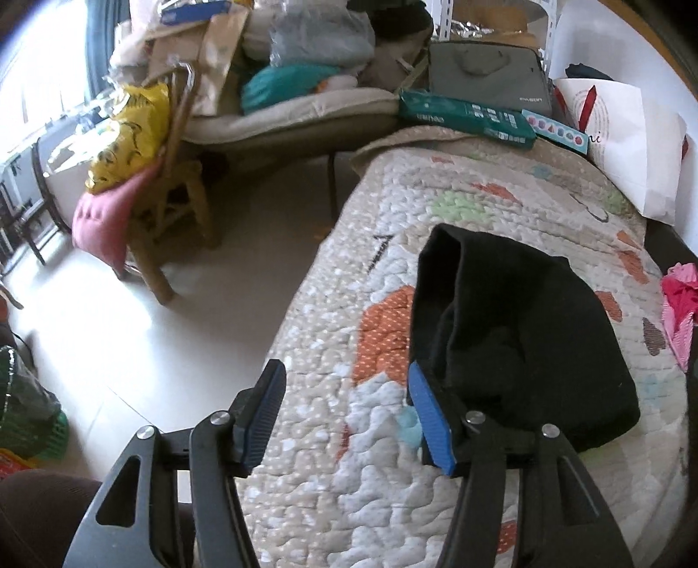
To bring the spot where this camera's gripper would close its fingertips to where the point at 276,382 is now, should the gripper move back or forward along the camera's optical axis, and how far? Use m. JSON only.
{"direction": "back", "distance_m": 0.030}

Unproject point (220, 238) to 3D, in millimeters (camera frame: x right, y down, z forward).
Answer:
(-435, -190, 836)

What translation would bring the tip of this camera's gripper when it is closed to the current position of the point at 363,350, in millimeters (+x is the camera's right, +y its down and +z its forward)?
(12, 9, 76)

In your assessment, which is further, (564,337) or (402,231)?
(402,231)

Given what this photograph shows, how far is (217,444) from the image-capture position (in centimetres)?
6.0

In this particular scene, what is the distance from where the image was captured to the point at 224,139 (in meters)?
0.517

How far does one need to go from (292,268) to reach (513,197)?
57.2cm

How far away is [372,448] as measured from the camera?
153 mm

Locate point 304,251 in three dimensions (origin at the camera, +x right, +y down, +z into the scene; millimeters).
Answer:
(-127, -127, 779)

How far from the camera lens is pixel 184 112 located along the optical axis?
46.8cm

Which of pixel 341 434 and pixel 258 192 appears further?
pixel 258 192

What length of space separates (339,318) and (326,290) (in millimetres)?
47

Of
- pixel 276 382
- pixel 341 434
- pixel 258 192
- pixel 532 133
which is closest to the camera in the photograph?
pixel 276 382

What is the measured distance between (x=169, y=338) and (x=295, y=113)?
0.613 m

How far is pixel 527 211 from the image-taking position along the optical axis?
1.112 feet

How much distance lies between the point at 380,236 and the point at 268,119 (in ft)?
1.365

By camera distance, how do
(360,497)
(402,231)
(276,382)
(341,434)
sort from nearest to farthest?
(276,382), (360,497), (341,434), (402,231)

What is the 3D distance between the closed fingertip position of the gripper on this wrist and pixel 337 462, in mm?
76

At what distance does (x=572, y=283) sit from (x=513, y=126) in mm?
503

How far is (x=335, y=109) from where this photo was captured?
44.8 cm

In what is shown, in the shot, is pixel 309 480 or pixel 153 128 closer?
pixel 309 480

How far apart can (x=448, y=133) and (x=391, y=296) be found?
1.533 feet

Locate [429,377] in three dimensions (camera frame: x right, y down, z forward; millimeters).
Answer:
(32, 32, 97)

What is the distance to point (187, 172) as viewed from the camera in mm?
573

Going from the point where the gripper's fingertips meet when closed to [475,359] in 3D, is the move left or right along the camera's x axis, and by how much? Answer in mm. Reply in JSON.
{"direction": "right", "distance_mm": 75}

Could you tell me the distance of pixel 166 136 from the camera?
0.491 meters

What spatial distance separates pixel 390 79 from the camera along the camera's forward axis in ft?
2.063
